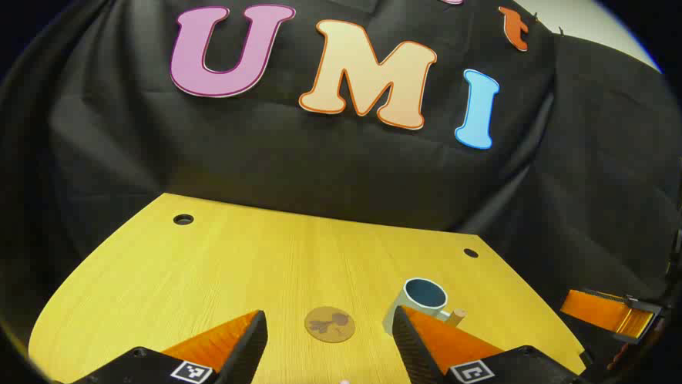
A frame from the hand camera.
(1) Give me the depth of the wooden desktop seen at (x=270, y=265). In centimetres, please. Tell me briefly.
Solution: 44.1 centimeters, roughly.
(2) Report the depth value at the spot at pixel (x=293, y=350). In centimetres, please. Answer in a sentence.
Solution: It's 26.4 centimeters away.
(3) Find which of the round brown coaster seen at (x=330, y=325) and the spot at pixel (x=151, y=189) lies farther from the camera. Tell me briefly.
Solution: The spot at pixel (x=151, y=189).
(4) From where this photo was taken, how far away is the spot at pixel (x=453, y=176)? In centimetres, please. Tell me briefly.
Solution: Estimated at 72.9 centimeters.
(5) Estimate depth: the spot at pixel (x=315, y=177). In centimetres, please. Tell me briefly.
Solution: Roughly 66.0 centimeters.
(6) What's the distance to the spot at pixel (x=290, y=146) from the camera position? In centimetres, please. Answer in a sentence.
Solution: Its depth is about 61.0 centimeters.
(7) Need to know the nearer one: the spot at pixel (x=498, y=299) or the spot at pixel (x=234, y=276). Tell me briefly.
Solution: Going with the spot at pixel (x=234, y=276).
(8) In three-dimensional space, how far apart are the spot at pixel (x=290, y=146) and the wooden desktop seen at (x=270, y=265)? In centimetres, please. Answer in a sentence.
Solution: That's roughly 33.8 centimeters.
